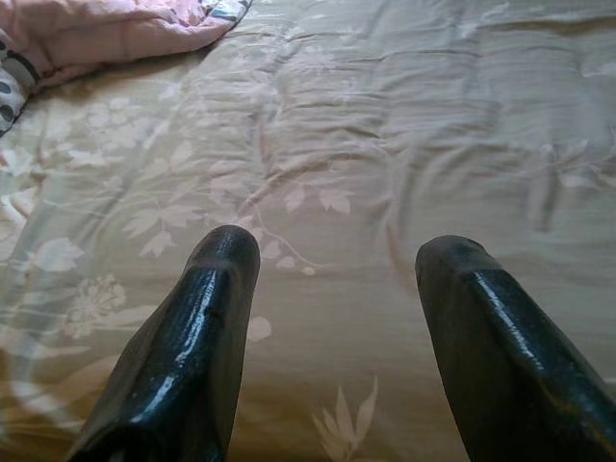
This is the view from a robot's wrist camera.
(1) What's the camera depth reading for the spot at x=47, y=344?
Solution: 31.3 cm
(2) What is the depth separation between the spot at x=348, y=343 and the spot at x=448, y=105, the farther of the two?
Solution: 18.8 cm
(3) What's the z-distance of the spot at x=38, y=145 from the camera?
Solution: 48.4 cm
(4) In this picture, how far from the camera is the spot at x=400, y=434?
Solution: 26.9 cm
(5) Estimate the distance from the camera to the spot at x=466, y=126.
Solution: 44.8 cm
